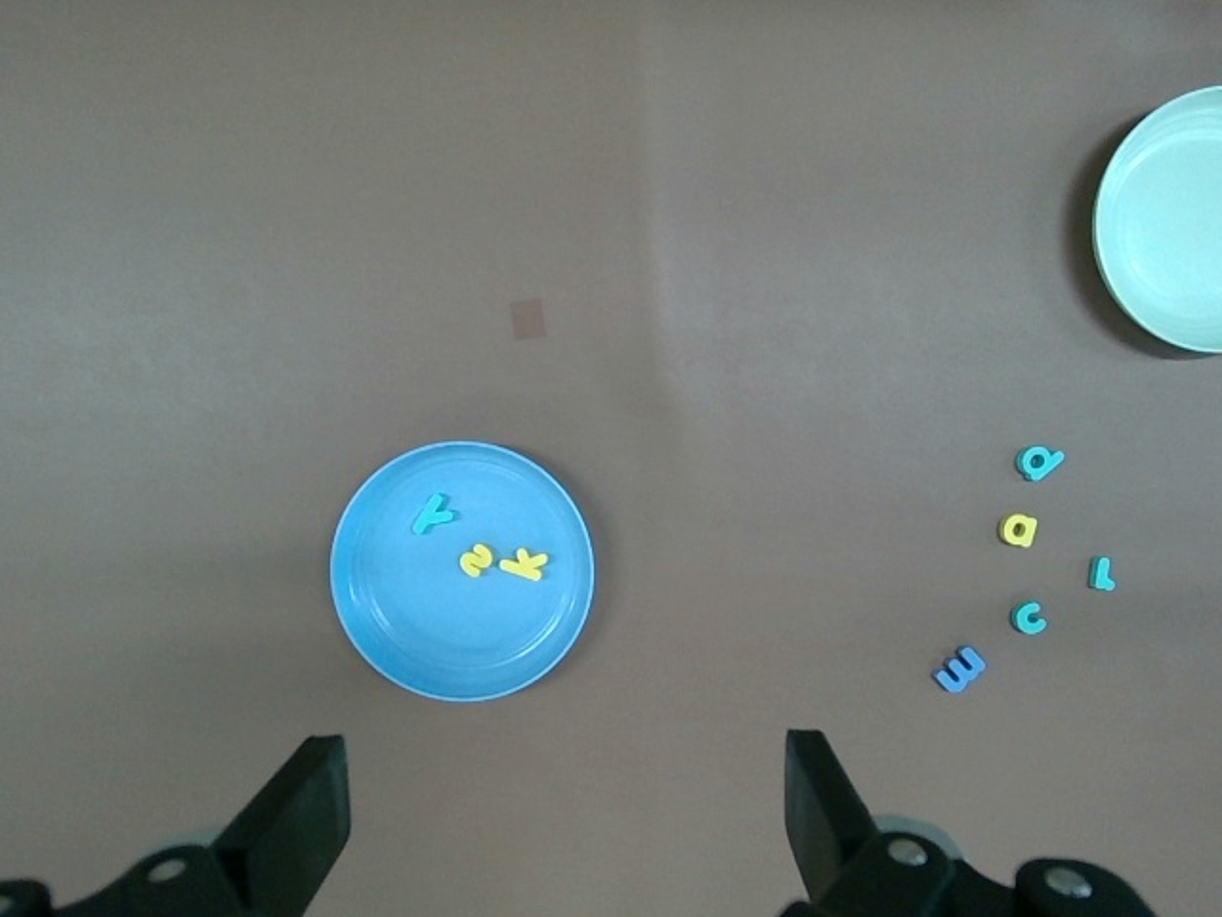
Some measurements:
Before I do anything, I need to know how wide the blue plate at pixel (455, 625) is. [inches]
8in
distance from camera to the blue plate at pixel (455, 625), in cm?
58cm
